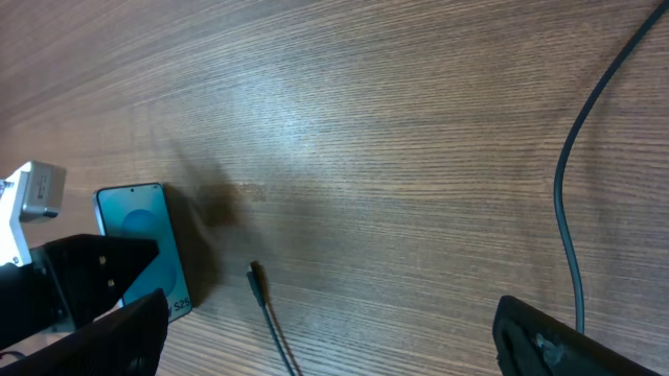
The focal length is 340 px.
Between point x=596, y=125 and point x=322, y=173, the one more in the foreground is point x=596, y=125.
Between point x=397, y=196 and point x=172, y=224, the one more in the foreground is point x=397, y=196.
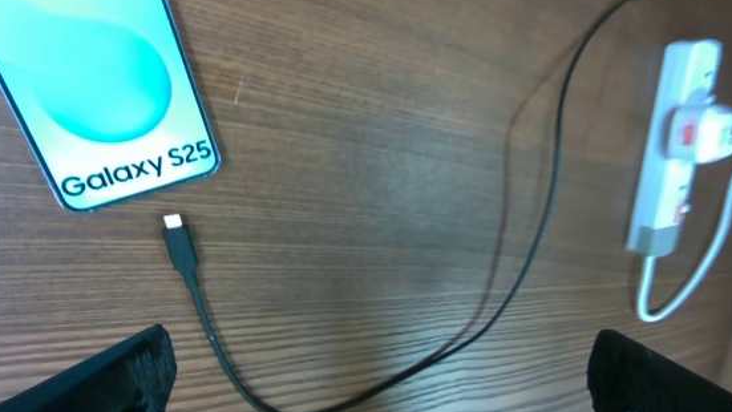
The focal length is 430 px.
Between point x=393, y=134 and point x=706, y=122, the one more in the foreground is point x=393, y=134.
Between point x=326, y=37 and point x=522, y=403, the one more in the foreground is point x=326, y=37.
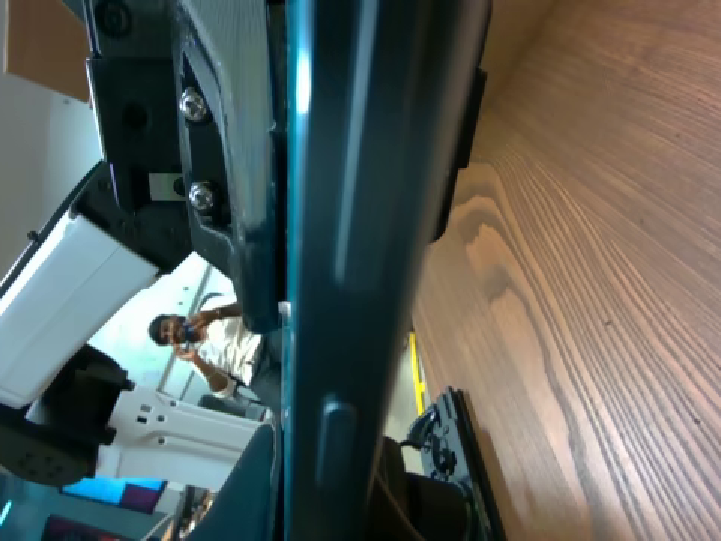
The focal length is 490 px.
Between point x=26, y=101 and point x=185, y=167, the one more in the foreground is point x=185, y=167.
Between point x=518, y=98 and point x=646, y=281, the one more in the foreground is point x=646, y=281.
